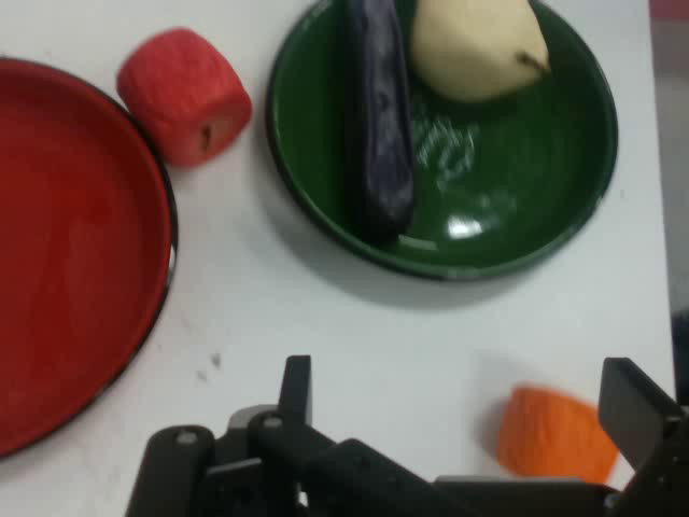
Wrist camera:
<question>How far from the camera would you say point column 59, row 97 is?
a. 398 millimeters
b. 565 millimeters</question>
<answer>a</answer>
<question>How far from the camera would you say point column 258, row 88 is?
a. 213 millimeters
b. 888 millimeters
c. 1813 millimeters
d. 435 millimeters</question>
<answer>d</answer>
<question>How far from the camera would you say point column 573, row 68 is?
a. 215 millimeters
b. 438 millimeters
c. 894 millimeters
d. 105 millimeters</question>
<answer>b</answer>
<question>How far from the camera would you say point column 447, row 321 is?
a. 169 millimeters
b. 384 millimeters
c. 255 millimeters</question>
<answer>b</answer>
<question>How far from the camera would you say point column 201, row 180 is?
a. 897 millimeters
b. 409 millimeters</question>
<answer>b</answer>
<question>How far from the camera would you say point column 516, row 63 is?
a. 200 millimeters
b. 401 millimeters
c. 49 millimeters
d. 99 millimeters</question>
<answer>b</answer>
